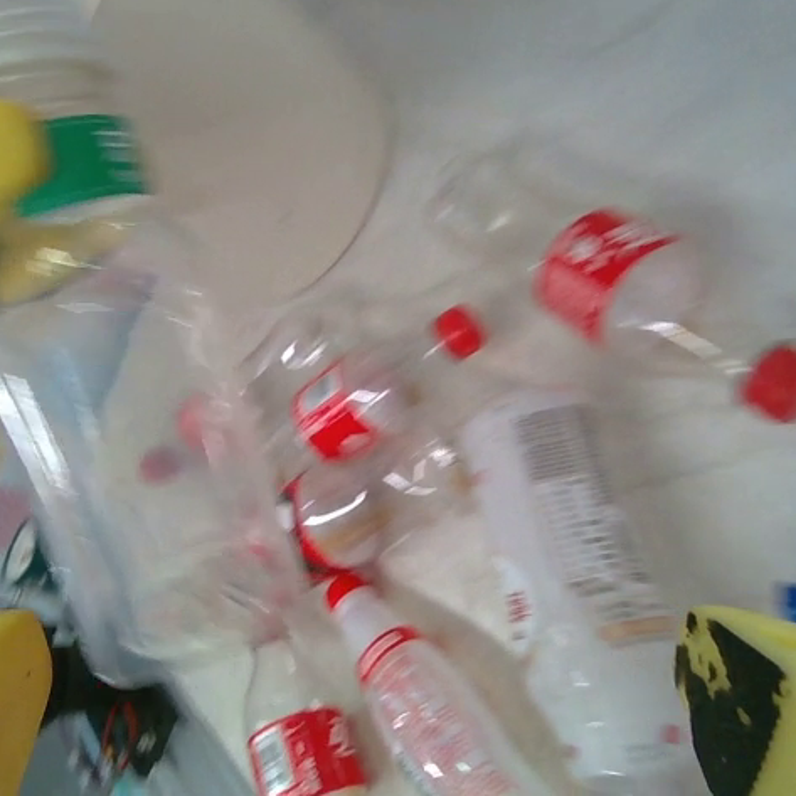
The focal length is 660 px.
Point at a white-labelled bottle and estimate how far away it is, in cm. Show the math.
Location: (436, 727)
Opposite edges: (379, 731), (458, 673)
Size in pixels = √((458 - 379)² + (731 - 673)²) = 98 px
Real size ≈ 5.0 cm
Depth = focal length × real size / size in pixels = 660 × 5.0 / 98 = 33.7 cm
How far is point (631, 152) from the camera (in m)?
0.379
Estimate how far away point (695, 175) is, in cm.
34.8
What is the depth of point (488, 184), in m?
0.450
